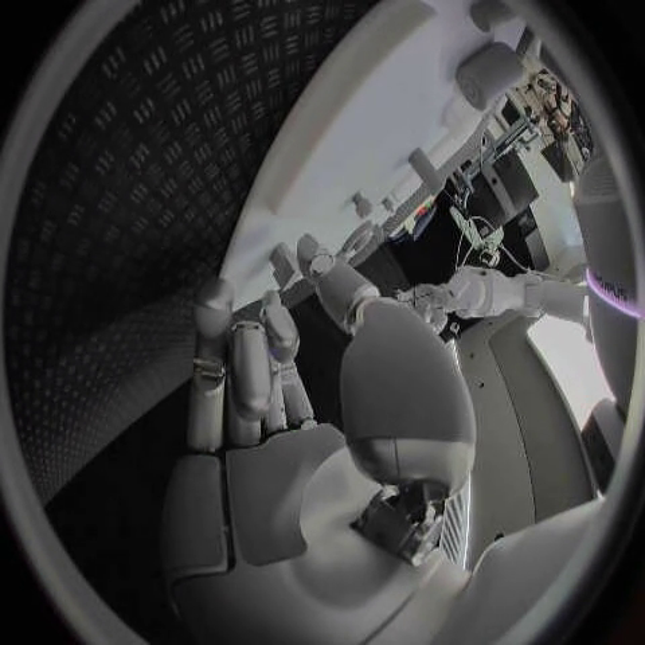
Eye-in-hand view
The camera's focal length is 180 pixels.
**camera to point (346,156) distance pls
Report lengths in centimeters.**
7.6 cm.

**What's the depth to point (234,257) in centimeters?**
10.6 cm.

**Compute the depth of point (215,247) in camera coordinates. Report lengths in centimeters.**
9.4 cm.

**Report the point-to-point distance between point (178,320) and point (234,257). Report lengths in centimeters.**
6.1 cm.

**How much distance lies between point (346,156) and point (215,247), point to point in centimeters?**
8.3 cm.

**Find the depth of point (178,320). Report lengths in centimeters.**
11.2 cm.

